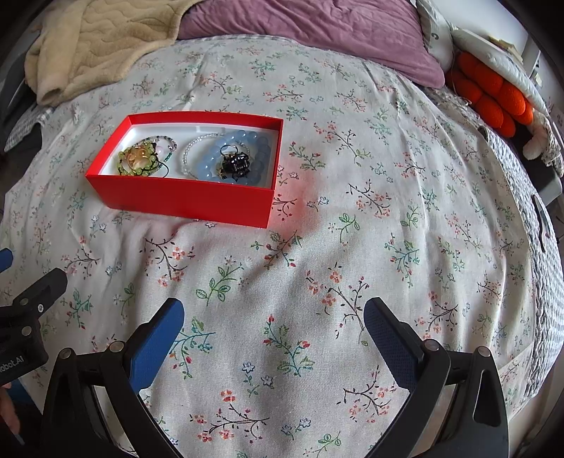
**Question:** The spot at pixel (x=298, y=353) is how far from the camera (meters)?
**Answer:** That's 0.149 m.

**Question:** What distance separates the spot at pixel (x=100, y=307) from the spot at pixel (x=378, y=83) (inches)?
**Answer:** About 20.7 in.

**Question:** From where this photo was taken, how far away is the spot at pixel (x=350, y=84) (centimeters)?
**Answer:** The camera is 29.4 cm from the spot at pixel (x=350, y=84).

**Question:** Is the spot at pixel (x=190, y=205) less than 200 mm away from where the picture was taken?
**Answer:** yes

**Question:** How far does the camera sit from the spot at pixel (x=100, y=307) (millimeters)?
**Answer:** Roughly 144 mm from the viewpoint.

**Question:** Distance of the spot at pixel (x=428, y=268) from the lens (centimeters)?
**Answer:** Roughly 18.8 cm from the viewpoint.

